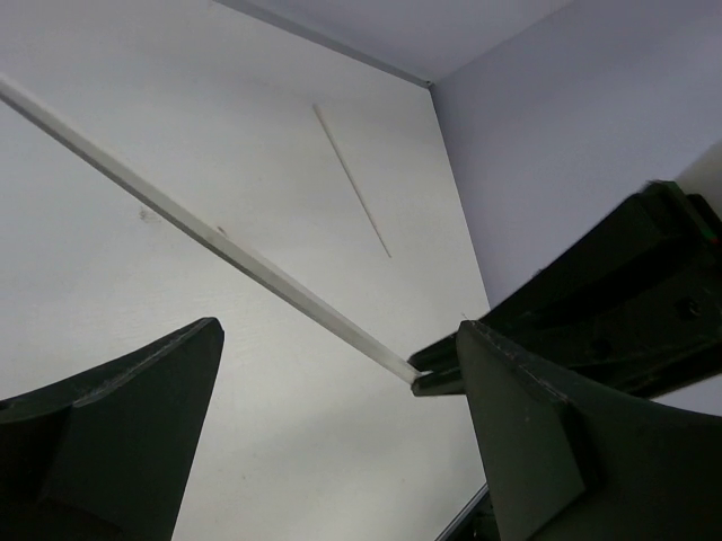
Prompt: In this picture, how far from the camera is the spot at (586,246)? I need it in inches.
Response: Approximately 6.7 inches.

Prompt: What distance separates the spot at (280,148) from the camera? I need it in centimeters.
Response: Maybe 52.1 centimeters.

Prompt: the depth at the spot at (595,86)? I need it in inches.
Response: Somewhere near 27.9 inches.

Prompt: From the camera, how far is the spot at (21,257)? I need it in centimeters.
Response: Its depth is about 30.5 centimeters.

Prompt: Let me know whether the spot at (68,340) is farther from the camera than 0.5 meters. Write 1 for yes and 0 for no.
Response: 0

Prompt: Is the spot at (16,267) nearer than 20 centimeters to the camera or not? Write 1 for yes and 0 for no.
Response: 0

